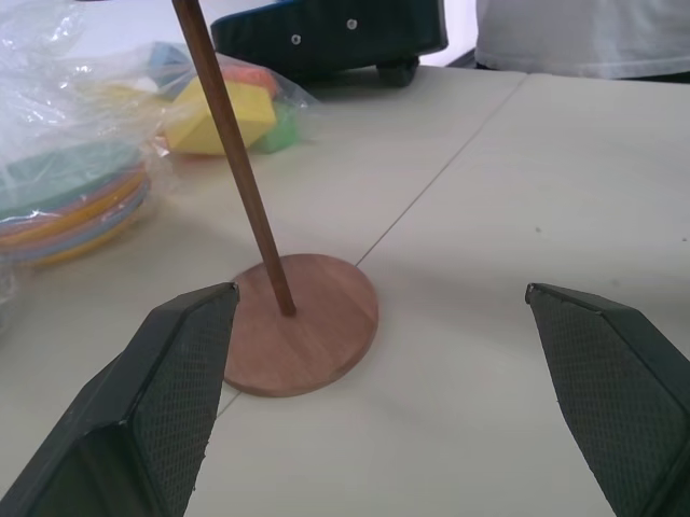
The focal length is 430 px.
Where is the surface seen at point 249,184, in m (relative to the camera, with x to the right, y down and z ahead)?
(-0.069, -0.047, 0.279)

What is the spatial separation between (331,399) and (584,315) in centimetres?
24.0

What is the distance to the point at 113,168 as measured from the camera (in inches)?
18.61

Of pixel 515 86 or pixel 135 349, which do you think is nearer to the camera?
pixel 135 349

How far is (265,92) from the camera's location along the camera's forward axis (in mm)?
573

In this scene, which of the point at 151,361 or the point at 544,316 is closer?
the point at 151,361

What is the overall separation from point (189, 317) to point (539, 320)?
0.250 ft

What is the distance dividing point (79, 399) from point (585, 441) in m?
0.087

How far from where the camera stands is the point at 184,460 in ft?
0.228

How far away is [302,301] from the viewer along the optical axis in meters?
0.364

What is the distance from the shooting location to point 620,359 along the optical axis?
0.233 ft

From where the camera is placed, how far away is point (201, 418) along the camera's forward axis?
3.00 inches

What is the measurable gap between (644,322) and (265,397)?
10.78 inches

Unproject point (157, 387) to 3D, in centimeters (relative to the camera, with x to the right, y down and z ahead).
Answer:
(-2.9, 1.9, 6.3)

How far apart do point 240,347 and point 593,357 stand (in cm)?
29.4

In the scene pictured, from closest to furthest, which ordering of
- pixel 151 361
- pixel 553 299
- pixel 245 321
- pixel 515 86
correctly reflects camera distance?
1. pixel 151 361
2. pixel 553 299
3. pixel 245 321
4. pixel 515 86

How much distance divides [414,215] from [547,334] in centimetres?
35.7

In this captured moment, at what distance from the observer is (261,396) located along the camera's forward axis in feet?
1.011

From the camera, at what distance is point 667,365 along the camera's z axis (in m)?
0.065

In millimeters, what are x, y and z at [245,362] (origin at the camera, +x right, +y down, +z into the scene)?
(-84, 79, 324)

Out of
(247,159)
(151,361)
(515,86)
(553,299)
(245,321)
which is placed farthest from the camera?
(515,86)

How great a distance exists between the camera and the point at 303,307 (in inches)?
14.11

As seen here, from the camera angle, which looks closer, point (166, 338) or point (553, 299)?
point (166, 338)
